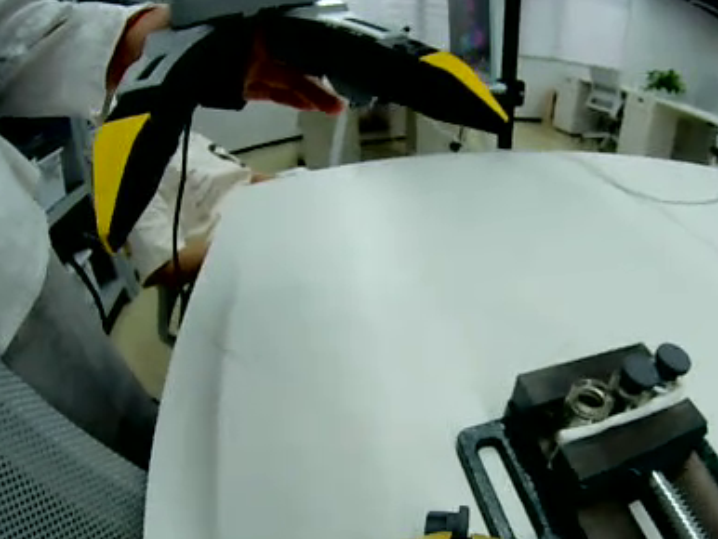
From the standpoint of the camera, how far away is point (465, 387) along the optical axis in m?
0.213

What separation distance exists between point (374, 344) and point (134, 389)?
0.245 m

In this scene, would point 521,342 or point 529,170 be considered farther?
point 529,170

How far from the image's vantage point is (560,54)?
12.827 ft

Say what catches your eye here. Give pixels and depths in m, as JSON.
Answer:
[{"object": "vise", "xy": [653, 515], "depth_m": 0.105}, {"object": "open vial", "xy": [588, 404], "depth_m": 0.137}]

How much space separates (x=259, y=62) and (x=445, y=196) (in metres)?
0.301

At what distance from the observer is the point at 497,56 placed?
2.088 ft

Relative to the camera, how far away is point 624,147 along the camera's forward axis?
318.6 centimetres

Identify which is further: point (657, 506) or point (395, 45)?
point (395, 45)

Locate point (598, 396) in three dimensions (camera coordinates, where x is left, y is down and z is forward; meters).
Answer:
(-0.098, 0.051, 0.136)

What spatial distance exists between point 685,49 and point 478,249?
6134mm

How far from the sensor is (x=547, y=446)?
0.143 meters

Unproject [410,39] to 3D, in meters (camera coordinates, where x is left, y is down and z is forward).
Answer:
(-0.017, -0.112, 0.168)

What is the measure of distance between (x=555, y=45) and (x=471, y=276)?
197.70 inches

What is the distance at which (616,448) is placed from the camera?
0.386 feet

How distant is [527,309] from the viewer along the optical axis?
10.49 inches

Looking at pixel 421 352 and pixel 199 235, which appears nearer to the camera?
pixel 421 352

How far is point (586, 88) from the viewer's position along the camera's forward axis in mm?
3603
